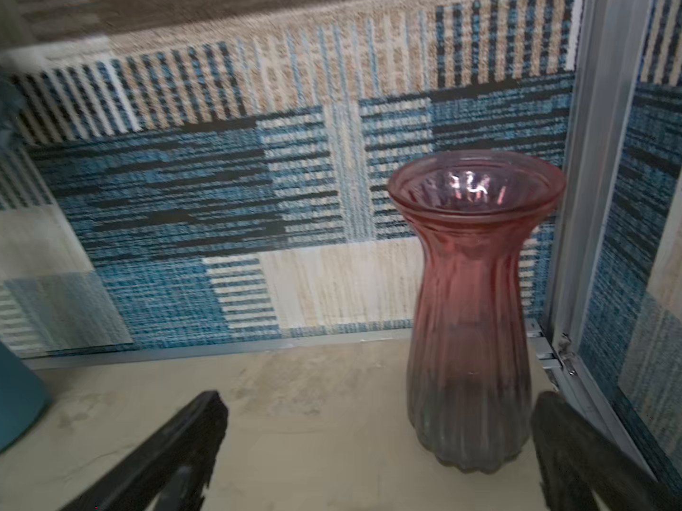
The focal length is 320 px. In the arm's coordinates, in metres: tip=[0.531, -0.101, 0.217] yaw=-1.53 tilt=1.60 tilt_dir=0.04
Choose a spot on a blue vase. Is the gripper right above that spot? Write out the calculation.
Blue vase: at (8, 397)
Where the gripper would land: below the image
Gap right in the image ≈ -0.389 m
Gap up in the image ≈ 0.163 m
Image right, in the arm's axes = (cos(yaw), sin(yaw)) = (cos(-1.53), sin(-1.53)) = (0.041, -0.999)
Image up, in the arm's axes = (-sin(yaw), cos(yaw)) = (0.999, 0.041)
Move = gap right · image right + gap up · image up = -0.389 · (0.041, -0.999) + 0.163 · (0.999, 0.041) = (0.147, 0.395) m
New position = tip + move = (0.531, -0.101) + (0.147, 0.395) = (0.678, 0.294) m
Distance to move = √(0.147² + 0.395²) = 0.421 m
Lined up (within 0.02 m)? 0.421 ≥ 0.02, so no
